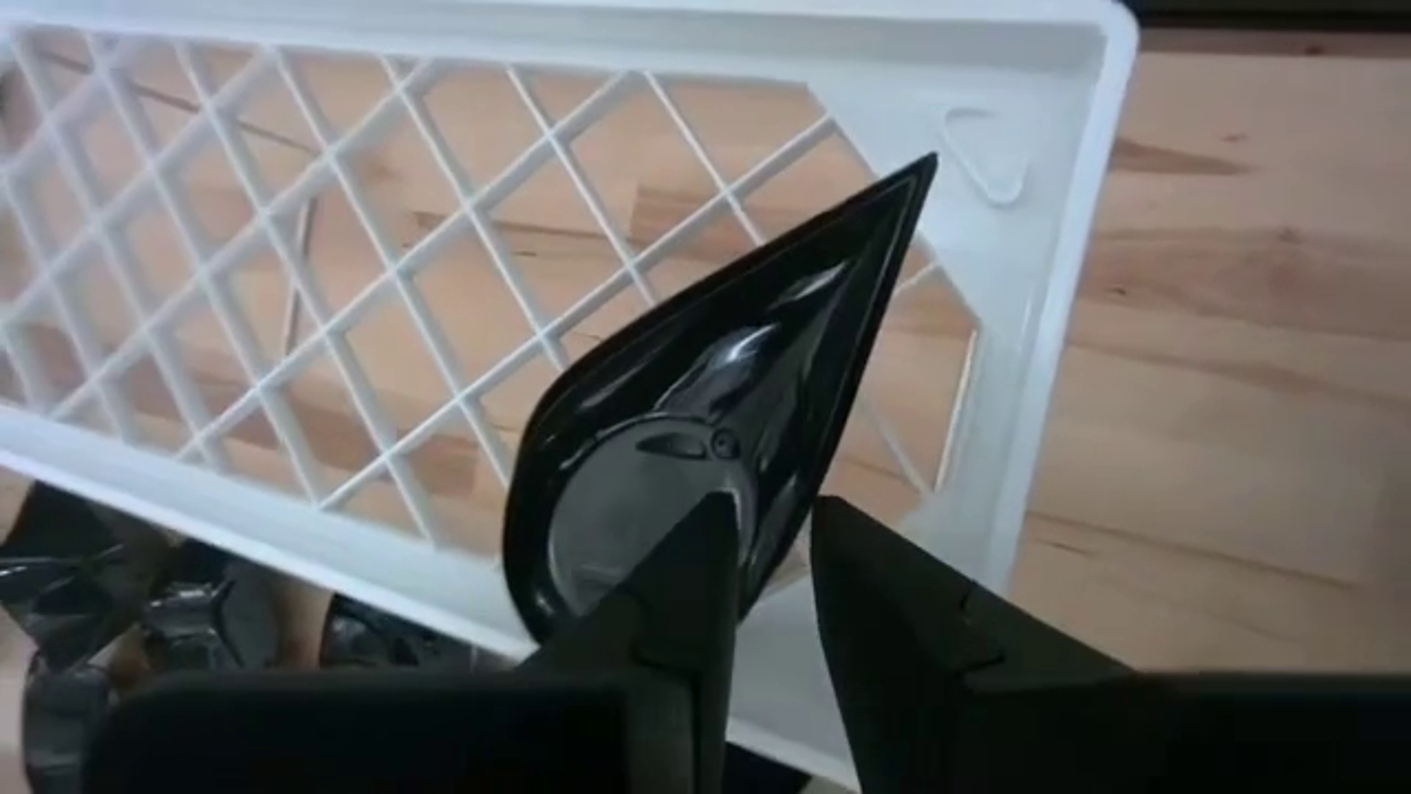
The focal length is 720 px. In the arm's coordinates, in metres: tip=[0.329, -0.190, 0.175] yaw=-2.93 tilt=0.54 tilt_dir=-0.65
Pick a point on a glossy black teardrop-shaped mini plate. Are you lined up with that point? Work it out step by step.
Glossy black teardrop-shaped mini plate: at (706, 420)
Where the gripper would land: (788, 517)
Offset right in the picture ≈ -0.012 m
Offset up in the picture ≈ 0.016 m
Picture right, in the arm's axes = (cos(yaw), sin(yaw)) = (cos(-2.93), sin(-2.93)) = (-0.978, -0.210)
Picture up, in the arm's axes = (-sin(yaw), cos(yaw)) = (0.210, -0.978)
Move = offset right × picture right + offset up × picture up = -0.012 × (-0.978, -0.210) + 0.016 × (0.210, -0.978) = (0.015, -0.013) m
New position = tip + move = (0.329, -0.190) + (0.015, -0.013) = (0.344, -0.203) m
Length of the move = √(0.015² + (-0.013)²) = 0.01985 m
Lined up (within 0.02 m)? 0.01985 < 0.02, so yes
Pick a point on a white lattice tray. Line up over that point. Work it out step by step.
White lattice tray: at (1037, 287)
Where the gripper would land: (788, 517)
Offset right in the picture ≈ 0.039 m
Offset up in the picture ≈ 0.040 m
Picture right, in the arm's axes = (cos(yaw), sin(yaw)) = (cos(-2.93), sin(-2.93)) = (-0.978, -0.210)
Picture up, in the arm's axes = (-sin(yaw), cos(yaw)) = (0.210, -0.978)
Move = offset right × picture right + offset up × picture up = 0.039 × (-0.978, -0.210) + 0.040 × (0.210, -0.978) = (-0.030, -0.047) m
New position = tip + move = (0.329, -0.190) + (-0.030, -0.047) = (0.299, -0.237) m
Length of the move = √((-0.030)² + (-0.047)²) = 0.056 m
Lined up already (within 0.02 m)? 0.056 ≥ 0.02, so no
